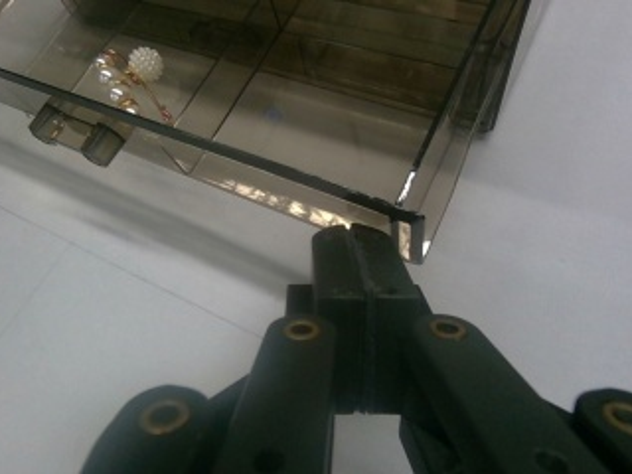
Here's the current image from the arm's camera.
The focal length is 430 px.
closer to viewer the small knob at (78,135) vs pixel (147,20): small knob at (78,135)
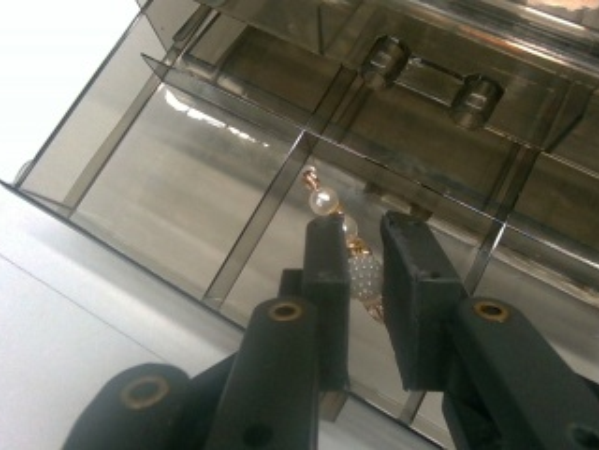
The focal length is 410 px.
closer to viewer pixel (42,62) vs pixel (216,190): pixel (216,190)
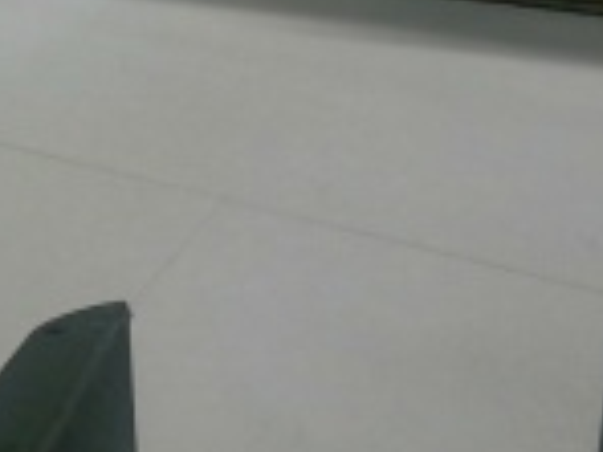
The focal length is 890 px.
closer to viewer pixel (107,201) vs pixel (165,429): pixel (165,429)
